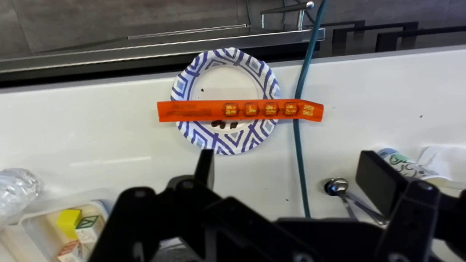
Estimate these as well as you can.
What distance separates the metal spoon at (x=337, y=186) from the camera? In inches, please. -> around 17.6 inches
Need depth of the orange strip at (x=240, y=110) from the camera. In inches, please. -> around 14.3 inches
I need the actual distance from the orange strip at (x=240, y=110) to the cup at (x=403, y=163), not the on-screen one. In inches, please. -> around 9.7 inches
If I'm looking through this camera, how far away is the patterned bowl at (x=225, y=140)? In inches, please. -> around 15.8 inches
